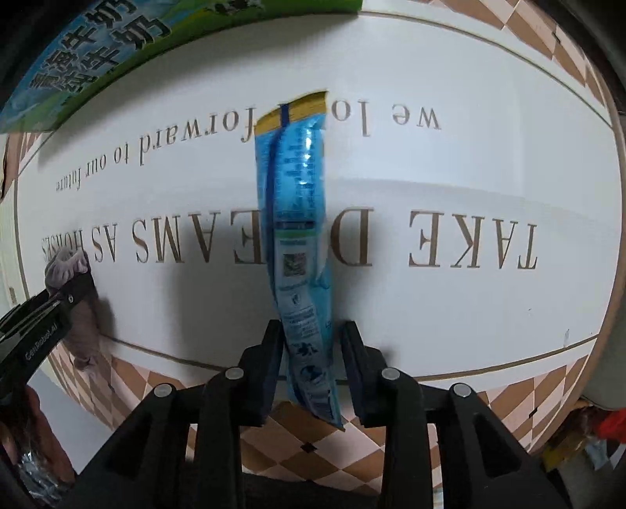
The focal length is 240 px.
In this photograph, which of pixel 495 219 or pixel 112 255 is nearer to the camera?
pixel 495 219

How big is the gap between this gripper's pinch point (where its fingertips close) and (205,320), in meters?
0.074

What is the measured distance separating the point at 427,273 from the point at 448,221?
3.2 cm

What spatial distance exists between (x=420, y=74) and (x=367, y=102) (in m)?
0.040

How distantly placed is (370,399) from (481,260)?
0.366 feet

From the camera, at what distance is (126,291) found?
0.153 metres

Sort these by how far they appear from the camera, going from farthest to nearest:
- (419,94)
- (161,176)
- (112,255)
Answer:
1. (112,255)
2. (161,176)
3. (419,94)

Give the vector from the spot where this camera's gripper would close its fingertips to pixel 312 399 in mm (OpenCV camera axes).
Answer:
(-1, 28, -26)

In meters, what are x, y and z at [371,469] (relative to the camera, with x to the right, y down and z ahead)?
(0.060, 0.205, 0.173)

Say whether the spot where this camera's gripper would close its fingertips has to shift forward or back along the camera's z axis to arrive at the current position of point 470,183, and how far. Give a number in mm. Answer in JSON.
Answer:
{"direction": "back", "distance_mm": 21}

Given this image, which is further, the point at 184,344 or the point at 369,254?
the point at 184,344

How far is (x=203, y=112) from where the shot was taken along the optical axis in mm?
114

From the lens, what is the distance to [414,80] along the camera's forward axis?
0.096m

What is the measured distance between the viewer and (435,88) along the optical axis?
3.77 inches

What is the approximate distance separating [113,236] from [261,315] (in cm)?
13.9

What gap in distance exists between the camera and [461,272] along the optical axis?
121mm

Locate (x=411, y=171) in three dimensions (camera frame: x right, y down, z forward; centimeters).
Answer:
(5.2, -4.9, 11.1)

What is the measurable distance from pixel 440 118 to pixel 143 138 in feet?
0.625

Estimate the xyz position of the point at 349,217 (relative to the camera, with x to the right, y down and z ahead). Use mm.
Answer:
(20, -25, 122)

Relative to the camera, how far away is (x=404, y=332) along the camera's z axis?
0.441 feet

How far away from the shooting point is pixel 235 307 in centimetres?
14.3

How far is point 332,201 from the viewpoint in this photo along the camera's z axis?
0.121 metres

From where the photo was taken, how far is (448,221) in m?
0.115

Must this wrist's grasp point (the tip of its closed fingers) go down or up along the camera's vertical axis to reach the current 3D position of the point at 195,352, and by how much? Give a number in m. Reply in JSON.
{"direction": "down", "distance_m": 0.028}

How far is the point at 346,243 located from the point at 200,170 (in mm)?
95

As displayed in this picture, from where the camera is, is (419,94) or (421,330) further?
(421,330)

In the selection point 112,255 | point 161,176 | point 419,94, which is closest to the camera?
point 419,94
